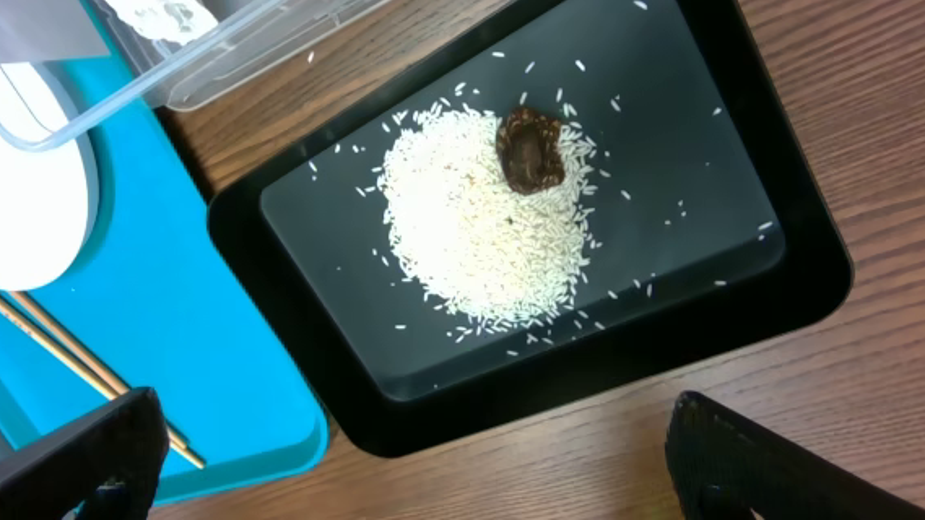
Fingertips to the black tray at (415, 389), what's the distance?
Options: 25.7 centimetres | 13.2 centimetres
25.7 centimetres
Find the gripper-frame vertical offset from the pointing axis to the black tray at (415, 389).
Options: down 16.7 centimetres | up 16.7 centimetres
down 16.7 centimetres
